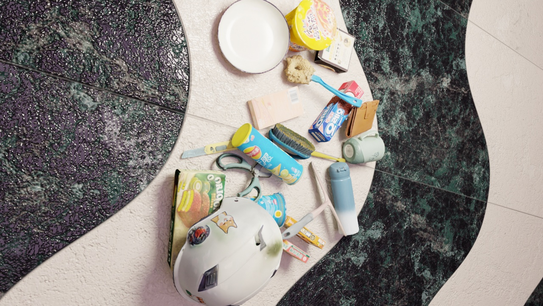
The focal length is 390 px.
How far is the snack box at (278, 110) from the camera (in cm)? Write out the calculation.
Edges: (251, 115), (301, 100)
Actual size parallel to the image plane ≈ 14.7 cm
Size in pixels = √((301 − 251)² + (115 − 100)²) = 52 px
Distance = focal length × actual size ÷ size in pixels = 390 × 14.7 ÷ 52 = 110.2 cm
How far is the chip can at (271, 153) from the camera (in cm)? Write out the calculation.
Edges: (236, 131), (301, 176)
Actual size parallel to the image plane ≈ 21.3 cm
Size in pixels = √((301 − 236)² + (176 − 131)²) = 79 px
Distance = focal length × actual size ÷ size in pixels = 390 × 21.3 ÷ 79 = 105.2 cm
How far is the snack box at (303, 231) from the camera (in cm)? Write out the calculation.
Edges: (285, 220), (323, 246)
Actual size parallel to the image plane ≈ 13.2 cm
Size in pixels = √((323 − 285)² + (246 − 220)²) = 46 px
Distance = focal length × actual size ÷ size in pixels = 390 × 13.2 ÷ 46 = 111.9 cm
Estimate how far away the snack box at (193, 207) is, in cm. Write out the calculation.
Edges: (181, 169), (172, 269)
Actual size parallel to the image plane ≈ 24.2 cm
Size in pixels = √((181 − 172)² + (269 − 169)²) = 100 px
Distance = focal length × actual size ÷ size in pixels = 390 × 24.2 ÷ 100 = 94.4 cm
